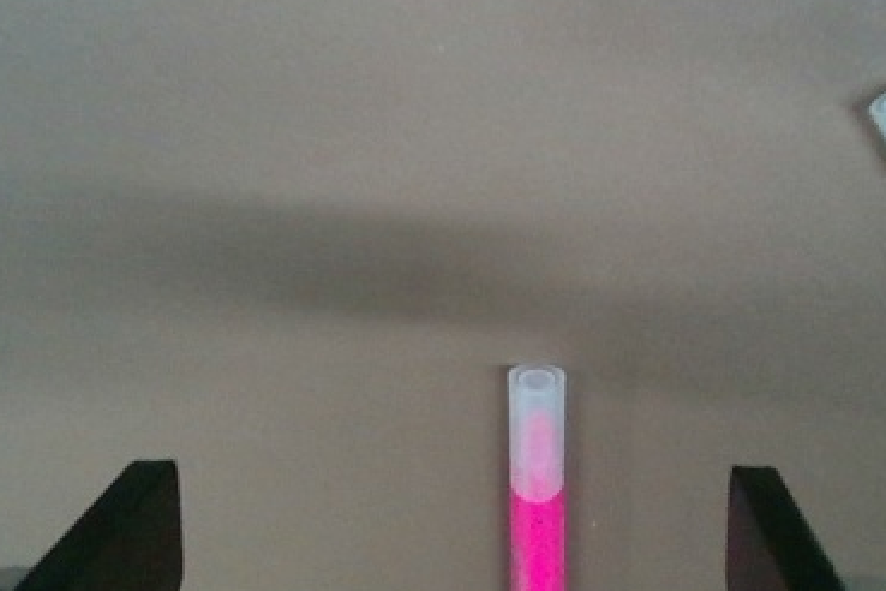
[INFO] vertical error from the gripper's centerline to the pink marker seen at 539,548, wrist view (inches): down by 2.2
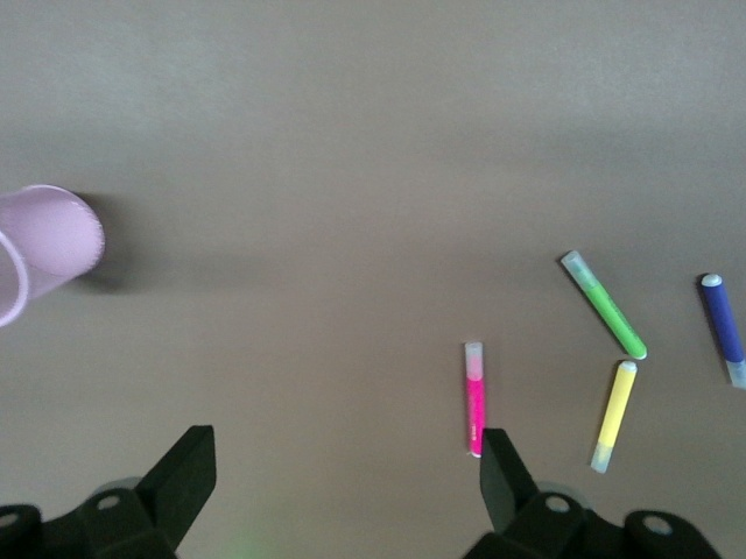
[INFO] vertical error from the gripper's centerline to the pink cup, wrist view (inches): up by 3.2
